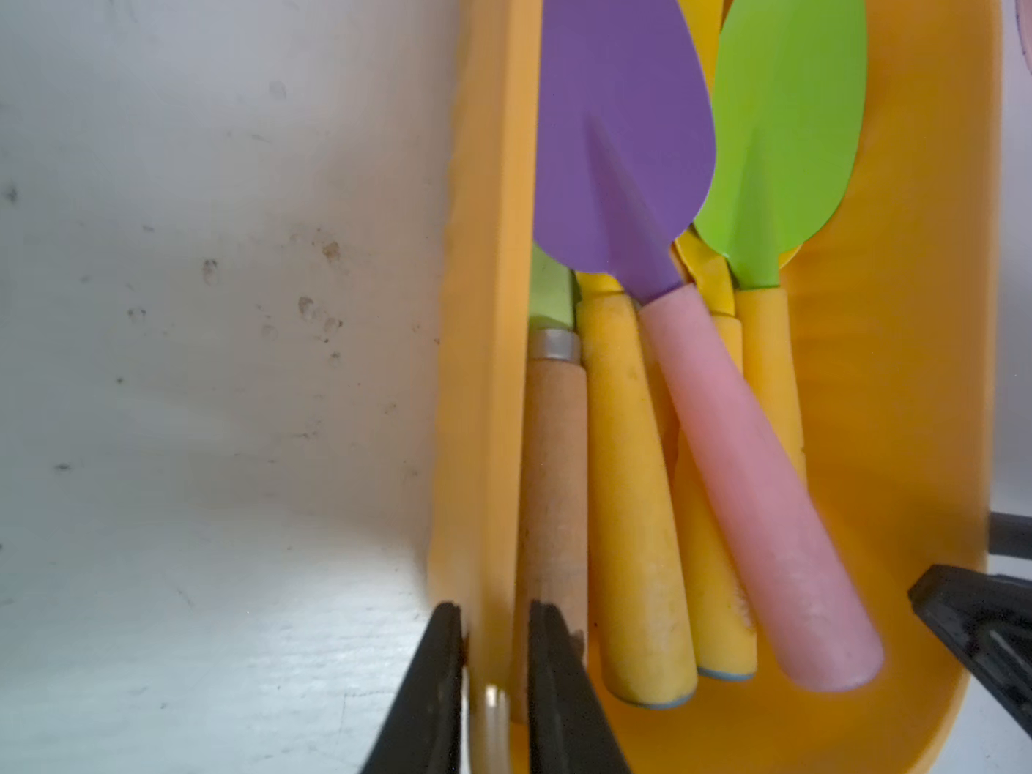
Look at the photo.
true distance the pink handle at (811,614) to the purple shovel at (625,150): 0.13 m
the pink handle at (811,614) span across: 0.02 m
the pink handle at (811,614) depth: 0.13 m
